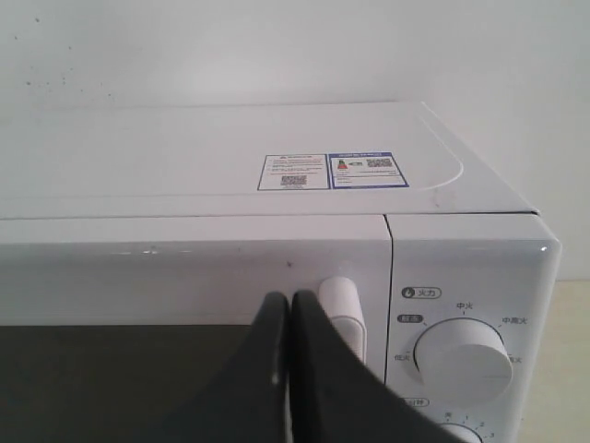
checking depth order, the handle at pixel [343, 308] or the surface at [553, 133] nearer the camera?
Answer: the handle at pixel [343, 308]
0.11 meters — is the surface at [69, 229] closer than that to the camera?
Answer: no
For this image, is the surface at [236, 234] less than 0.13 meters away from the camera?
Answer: no
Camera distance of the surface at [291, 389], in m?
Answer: 0.100 meters
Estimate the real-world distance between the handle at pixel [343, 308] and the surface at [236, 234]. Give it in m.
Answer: 0.065 meters
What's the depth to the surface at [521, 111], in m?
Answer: 0.524 meters
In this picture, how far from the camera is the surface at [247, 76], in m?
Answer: 0.509 meters
